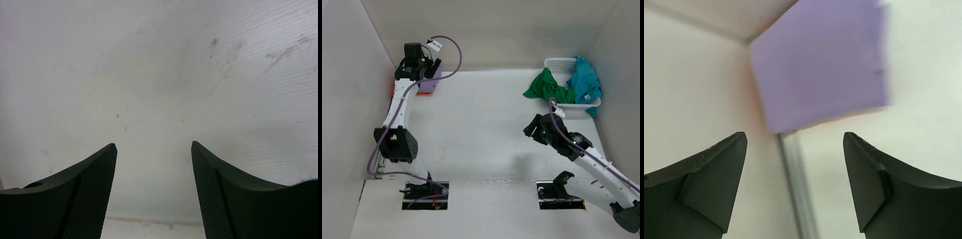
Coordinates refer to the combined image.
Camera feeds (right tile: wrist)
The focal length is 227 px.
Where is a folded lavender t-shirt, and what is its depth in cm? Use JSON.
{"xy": [819, 51], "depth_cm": 39.4}
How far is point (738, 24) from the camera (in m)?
0.471
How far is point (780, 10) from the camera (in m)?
0.450
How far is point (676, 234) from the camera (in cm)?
7.1
